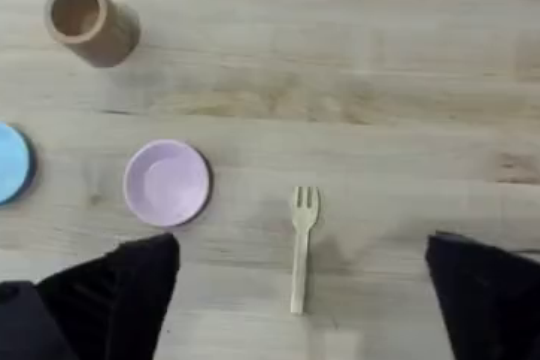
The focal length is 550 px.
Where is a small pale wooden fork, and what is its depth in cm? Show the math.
Location: (303, 202)
Edges: (305, 187), (305, 293)
Apparent span = 293 - 187 = 106 px
Physical span ≈ 9.5 cm
Distance = focal length * physical span / apparent span = 550 * 9.5 / 106 = 49.3 cm
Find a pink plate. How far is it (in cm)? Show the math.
Location: (167, 172)
Edges: (124, 183), (209, 183)
Apparent span = 209 - 124 = 85 px
Physical span ≈ 7.9 cm
Distance = focal length * physical span / apparent span = 550 * 7.9 / 85 = 51.1 cm
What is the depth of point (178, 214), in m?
0.493
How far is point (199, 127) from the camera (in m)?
0.507
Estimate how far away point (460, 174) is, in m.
0.482
